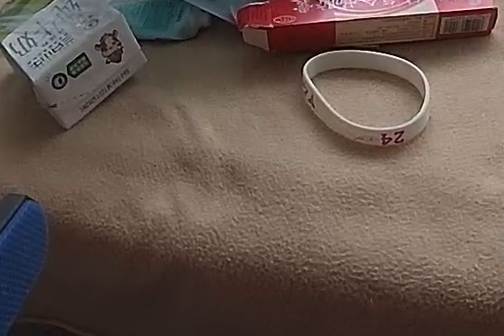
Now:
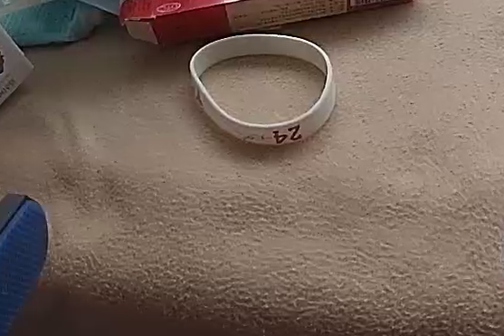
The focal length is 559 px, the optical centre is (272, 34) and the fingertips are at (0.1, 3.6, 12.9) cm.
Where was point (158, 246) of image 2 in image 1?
[279, 226]
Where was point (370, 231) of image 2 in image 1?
[461, 221]
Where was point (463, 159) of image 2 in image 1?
out of view
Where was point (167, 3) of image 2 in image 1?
[282, 15]
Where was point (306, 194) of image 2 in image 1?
[408, 188]
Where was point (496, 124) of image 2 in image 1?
out of view
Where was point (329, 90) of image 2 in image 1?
[427, 104]
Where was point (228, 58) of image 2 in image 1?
[334, 68]
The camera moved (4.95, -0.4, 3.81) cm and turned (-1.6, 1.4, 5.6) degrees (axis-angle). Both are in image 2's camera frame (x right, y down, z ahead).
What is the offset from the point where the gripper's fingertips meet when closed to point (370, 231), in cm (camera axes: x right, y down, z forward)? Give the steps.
Same point in image 1: (461, 221)
Lens distortion: too large to triangulate
Estimated depth ≈ 19.3 cm
Right of the camera ≈ 3.6 cm
Down from the camera ≈ 7.2 cm
Offset = (right, down, depth) − fingertips = (3.6, 7.2, 19.3) − (0.1, 3.6, 12.9) = (3.5, 3.6, 6.4) cm
Is that point where the fingertips would close? no
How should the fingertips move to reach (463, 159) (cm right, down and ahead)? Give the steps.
Same point in image 1: out of view, so can't triangulate
Estimated depth ≈ 20.7 cm
Right of the camera ≈ 7.5 cm
Down from the camera ≈ 4.9 cm
Offset = (right, down, depth) − fingertips = (7.5, 4.9, 20.7) − (0.1, 3.6, 12.9) = (7.4, 1.3, 7.8) cm
Is that point where the fingertips would close? no
